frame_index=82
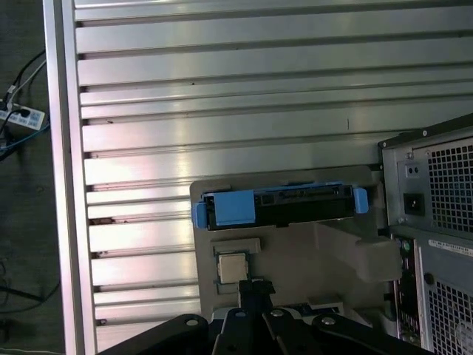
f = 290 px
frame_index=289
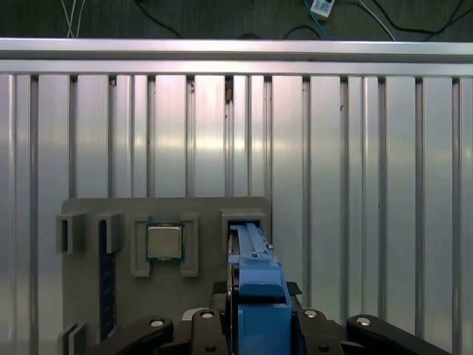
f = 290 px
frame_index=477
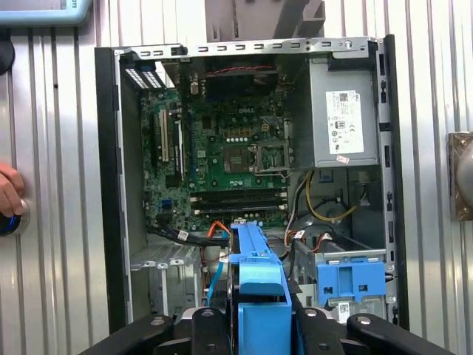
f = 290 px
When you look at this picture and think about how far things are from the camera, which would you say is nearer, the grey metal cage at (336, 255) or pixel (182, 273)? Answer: grey metal cage at (336, 255)
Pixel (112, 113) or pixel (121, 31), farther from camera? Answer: pixel (121, 31)
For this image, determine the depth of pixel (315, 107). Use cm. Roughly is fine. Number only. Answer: 36
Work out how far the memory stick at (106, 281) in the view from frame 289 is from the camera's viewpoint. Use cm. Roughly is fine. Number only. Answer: 28
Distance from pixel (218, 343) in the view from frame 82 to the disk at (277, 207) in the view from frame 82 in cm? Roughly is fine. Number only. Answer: 12
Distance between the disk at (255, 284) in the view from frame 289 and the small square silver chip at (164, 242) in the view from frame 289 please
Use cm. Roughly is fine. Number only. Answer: 18
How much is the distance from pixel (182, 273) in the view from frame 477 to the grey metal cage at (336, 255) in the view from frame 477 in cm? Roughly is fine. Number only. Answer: 28
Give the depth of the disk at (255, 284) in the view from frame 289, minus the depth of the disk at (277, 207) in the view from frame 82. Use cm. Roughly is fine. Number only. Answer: -8
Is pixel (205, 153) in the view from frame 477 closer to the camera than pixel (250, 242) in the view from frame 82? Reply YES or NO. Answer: NO
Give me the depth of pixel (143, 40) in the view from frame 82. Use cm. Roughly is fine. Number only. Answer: 36
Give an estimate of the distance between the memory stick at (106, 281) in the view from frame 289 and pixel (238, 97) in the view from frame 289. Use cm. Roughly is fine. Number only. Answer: 22
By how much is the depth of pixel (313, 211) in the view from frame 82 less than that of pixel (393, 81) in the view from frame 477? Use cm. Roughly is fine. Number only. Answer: 15
